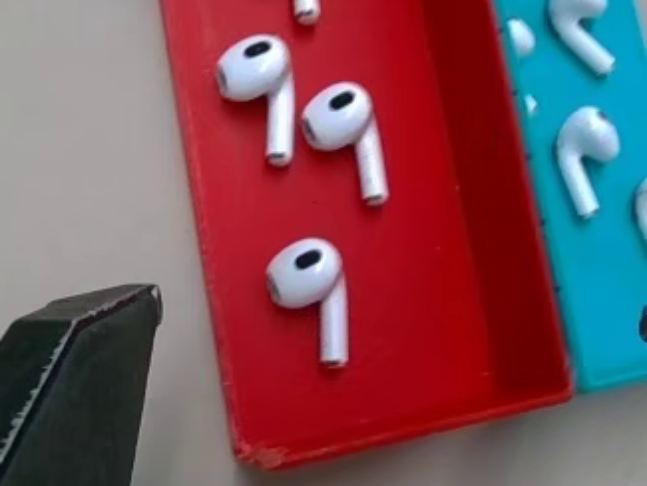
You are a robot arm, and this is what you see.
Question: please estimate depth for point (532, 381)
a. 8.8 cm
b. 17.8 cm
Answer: b.

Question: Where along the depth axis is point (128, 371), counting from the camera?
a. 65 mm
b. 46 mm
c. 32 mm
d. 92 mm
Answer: d.

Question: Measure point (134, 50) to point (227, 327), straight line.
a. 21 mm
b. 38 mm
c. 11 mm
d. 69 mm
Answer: d.

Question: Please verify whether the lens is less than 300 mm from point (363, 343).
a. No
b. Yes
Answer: b.

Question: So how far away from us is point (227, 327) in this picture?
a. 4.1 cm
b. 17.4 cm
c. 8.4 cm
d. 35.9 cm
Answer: b.

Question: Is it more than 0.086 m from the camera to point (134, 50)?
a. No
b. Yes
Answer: b.

